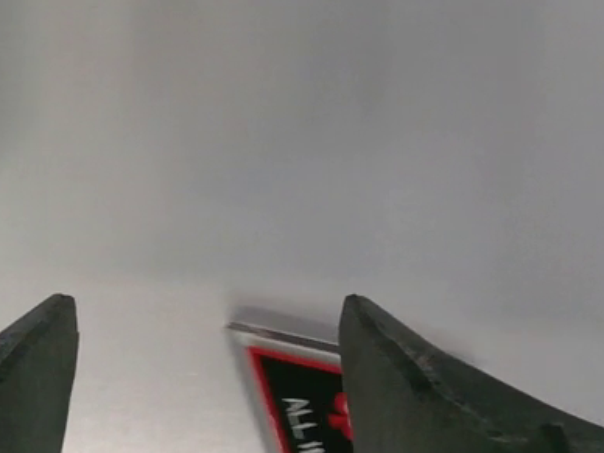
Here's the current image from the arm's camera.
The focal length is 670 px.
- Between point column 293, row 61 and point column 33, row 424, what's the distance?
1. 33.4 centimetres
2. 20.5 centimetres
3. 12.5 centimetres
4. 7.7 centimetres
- 3
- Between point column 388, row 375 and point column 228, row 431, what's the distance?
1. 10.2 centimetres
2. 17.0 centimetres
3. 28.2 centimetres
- 1
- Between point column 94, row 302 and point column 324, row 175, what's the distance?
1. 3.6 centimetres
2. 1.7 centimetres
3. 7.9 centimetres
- 3
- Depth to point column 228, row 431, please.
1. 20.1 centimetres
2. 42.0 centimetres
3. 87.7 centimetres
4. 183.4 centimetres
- 1
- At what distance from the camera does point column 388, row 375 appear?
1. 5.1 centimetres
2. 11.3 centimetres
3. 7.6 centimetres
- 2
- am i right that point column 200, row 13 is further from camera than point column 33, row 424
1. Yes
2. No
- 1
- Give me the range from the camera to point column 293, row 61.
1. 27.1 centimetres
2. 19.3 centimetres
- 2
